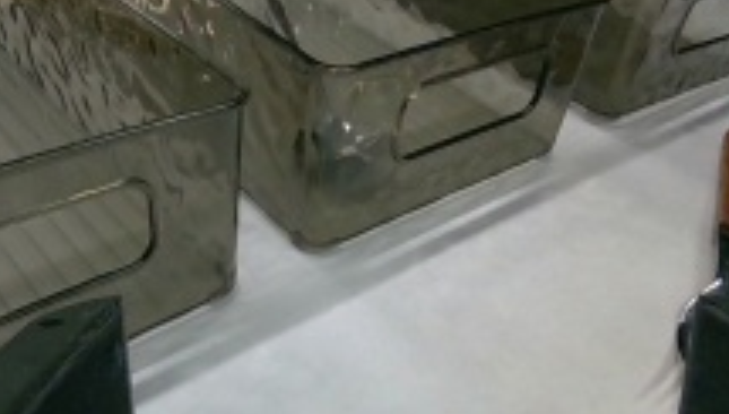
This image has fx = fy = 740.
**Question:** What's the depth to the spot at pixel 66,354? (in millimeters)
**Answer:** 80 millimetres

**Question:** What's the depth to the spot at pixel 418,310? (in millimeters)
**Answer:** 261 millimetres

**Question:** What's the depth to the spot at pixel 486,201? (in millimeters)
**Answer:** 321 millimetres

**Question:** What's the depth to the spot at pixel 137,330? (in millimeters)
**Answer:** 230 millimetres

